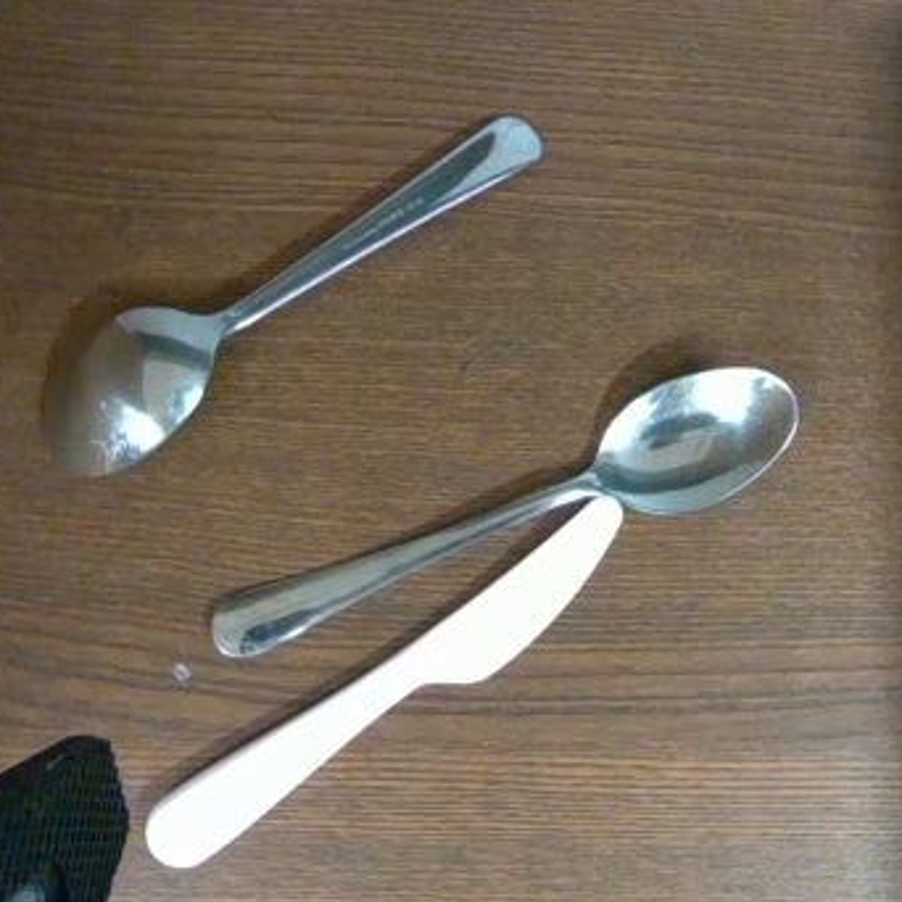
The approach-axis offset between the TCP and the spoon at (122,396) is 180 mm.
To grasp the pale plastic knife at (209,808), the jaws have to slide left.
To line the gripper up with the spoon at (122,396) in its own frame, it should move 129 mm to the left and 23 mm down.
